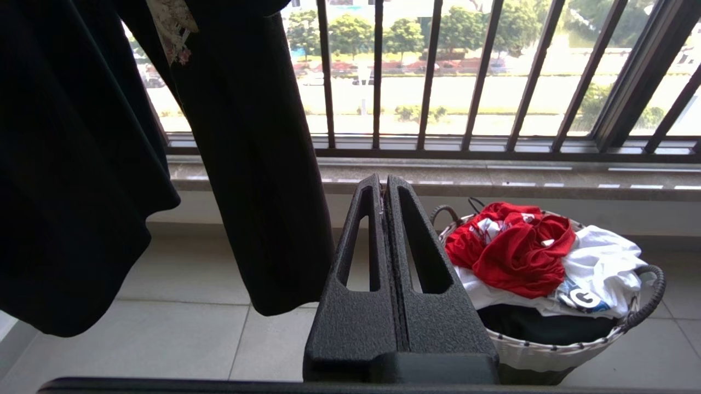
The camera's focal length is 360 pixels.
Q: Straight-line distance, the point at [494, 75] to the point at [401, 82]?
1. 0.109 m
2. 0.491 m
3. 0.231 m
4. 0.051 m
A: 3.
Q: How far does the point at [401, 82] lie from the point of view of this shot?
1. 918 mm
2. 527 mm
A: 1.
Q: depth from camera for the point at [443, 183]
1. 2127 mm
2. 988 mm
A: 2.
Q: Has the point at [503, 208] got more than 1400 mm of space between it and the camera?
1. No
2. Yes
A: 1.
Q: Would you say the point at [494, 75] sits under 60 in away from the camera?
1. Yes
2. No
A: 1.
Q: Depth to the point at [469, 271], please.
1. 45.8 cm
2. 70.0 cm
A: 2.
